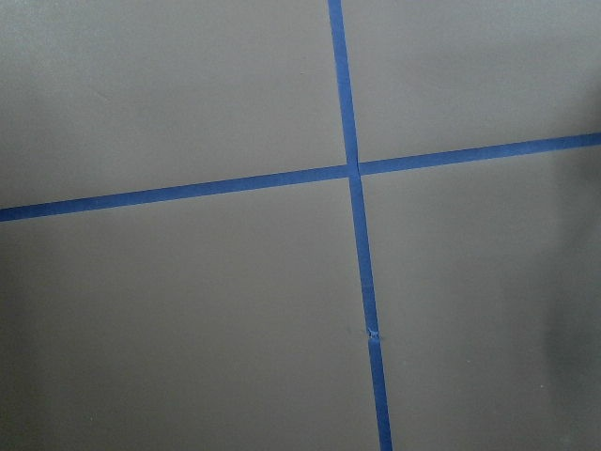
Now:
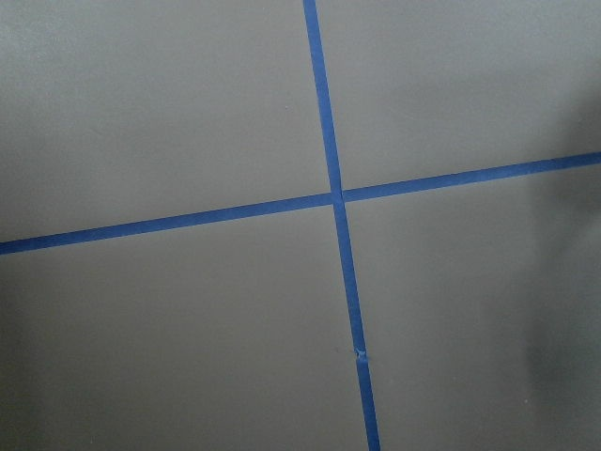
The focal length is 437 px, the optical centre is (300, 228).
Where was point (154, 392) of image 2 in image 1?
[157, 368]
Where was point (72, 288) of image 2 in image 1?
[73, 259]
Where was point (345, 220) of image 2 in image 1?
[360, 194]
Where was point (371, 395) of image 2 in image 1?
[382, 376]
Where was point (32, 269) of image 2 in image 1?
[31, 237]
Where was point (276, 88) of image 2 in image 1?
[292, 52]
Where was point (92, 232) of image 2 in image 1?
[95, 200]
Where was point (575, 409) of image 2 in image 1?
[591, 395]
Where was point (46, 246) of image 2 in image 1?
[46, 214]
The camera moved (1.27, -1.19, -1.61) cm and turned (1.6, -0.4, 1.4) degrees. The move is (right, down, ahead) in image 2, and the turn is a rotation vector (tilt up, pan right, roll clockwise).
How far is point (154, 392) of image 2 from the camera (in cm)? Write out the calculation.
Same point in image 1: (157, 368)
Lens distortion: small
Without the rotation = (157, 368) rotated by (-1.6, 0.4, -1.4) degrees = (163, 385)
Parallax in x = 163 - 154 = 9 px, too small to triangulate
Depth by eye ≈ 37.0 cm
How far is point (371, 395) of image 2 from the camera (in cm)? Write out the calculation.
Same point in image 1: (382, 376)
Lens distortion: small
Without the rotation = (382, 376) rotated by (-1.6, 0.4, -1.4) degrees = (390, 388)
Parallax in x = 390 - 371 = 19 px
Pixels from centre = 390 - 300 = 90 px
Depth = (focal length × move right - pixels from centre × move ahead) / parallax = (437 × 1.27 - 90 × (-1.61)) / 19 = (554.99 - (-144.9)) / 19 = 699.89 / 19 = 36.8 cm
